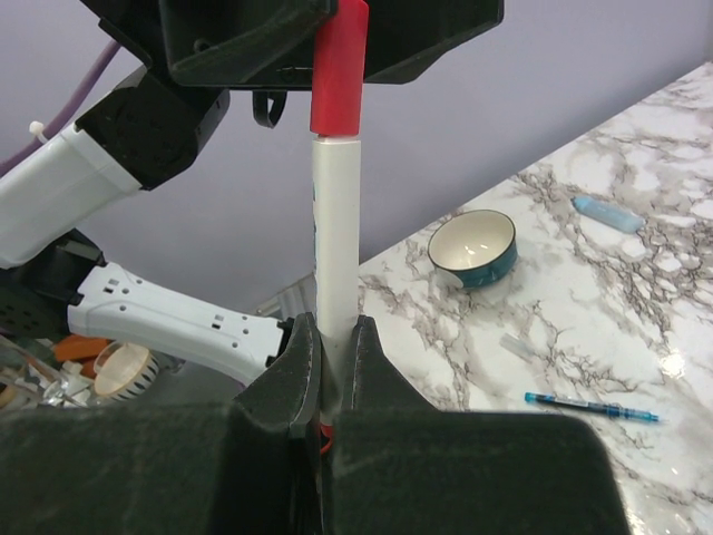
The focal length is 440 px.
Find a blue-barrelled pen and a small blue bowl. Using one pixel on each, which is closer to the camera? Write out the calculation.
Blue-barrelled pen: at (613, 411), depth ≈ 40.7 cm
Small blue bowl: at (474, 247), depth ≈ 59.6 cm
Compare the depths: 40.7 < 59.6
Closer: blue-barrelled pen
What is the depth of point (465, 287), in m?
0.573
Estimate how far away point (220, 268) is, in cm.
72.3
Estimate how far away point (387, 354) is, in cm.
58.0
